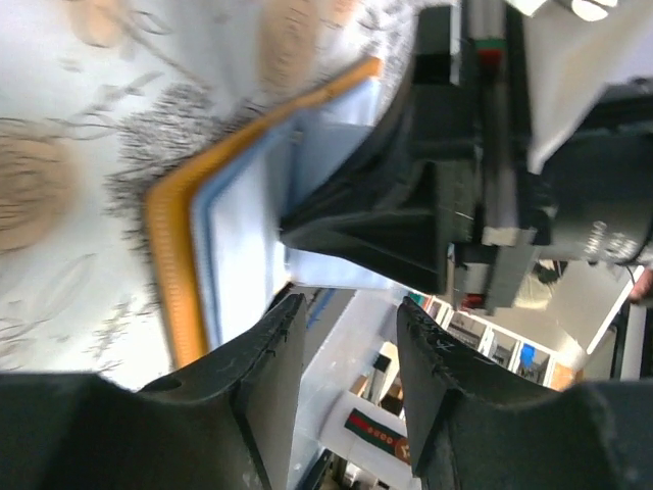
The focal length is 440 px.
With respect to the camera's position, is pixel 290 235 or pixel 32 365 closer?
pixel 32 365

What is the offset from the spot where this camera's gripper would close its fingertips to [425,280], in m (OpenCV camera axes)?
(0.034, -0.006, 0.031)

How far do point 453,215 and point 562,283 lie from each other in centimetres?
117.9

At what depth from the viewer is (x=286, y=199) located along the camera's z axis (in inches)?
7.77

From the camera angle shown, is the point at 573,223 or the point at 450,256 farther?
the point at 450,256

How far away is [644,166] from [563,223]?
25mm

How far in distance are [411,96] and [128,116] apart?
0.071 metres

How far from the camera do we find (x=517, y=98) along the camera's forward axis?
3.95 inches

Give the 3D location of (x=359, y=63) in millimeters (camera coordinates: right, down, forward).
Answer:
(17, -92, 223)

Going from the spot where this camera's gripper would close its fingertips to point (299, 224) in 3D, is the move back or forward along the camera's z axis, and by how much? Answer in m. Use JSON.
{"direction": "forward", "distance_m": 0.041}

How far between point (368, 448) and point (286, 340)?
0.475 m

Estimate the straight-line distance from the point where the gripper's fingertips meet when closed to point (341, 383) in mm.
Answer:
433

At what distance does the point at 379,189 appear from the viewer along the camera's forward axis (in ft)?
0.477

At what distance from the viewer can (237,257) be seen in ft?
0.568

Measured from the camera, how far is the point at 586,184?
0.117 m

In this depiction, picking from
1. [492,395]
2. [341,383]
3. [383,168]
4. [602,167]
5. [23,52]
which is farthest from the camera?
[341,383]

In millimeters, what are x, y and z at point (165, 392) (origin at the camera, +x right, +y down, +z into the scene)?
(-25, 23, 69)

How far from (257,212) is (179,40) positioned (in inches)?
2.85

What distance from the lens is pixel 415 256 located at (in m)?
0.170

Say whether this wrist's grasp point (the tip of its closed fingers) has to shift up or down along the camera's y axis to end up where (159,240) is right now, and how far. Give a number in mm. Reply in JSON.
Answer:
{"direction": "up", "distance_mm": 22}

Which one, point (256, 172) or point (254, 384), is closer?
point (254, 384)

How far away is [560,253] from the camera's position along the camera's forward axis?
133 mm

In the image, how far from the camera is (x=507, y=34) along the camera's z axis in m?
0.110

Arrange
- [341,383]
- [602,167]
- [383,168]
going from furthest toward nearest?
[341,383] > [383,168] > [602,167]

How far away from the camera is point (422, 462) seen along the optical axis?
9.0 centimetres

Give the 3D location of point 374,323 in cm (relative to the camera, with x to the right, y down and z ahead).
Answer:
(6.6, 10.6, 59.5)

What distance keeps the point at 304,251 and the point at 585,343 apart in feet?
3.366
